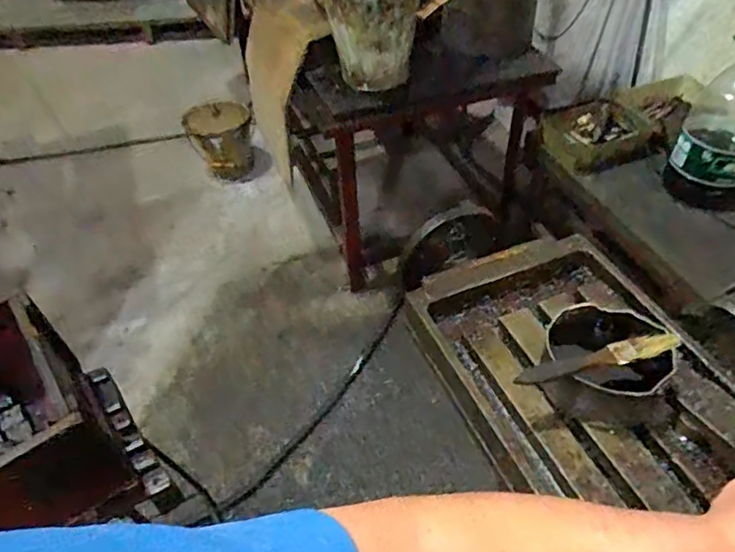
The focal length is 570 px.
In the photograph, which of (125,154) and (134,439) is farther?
(125,154)

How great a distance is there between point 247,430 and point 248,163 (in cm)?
110.6

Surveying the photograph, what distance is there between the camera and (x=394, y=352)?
5.394 feet

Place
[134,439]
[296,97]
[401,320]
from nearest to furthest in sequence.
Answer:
[134,439] → [401,320] → [296,97]

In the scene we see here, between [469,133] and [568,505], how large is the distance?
2308 mm

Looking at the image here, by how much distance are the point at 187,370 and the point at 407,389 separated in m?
0.66

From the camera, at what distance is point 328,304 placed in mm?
1825

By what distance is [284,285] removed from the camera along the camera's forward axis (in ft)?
6.11

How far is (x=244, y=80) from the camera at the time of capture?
248.7cm

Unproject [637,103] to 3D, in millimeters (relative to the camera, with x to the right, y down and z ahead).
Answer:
(794, -506, 1698)

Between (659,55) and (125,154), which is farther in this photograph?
(125,154)

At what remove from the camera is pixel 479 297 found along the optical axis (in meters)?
0.66

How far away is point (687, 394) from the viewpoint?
506 millimetres

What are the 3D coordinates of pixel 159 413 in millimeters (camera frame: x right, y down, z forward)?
(-595, 393, 1611)

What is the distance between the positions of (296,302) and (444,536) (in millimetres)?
1526

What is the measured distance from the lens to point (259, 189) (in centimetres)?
227.8

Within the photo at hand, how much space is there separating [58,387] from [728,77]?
1394mm

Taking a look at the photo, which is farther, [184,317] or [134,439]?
[184,317]

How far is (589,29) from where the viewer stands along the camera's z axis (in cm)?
198.4

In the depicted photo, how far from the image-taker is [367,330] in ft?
5.73

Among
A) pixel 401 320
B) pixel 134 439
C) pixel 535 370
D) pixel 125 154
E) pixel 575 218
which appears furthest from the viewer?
pixel 125 154

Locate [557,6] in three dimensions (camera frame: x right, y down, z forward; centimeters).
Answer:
(65.0, -92.0, 198.6)

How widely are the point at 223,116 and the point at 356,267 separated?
2.595 feet
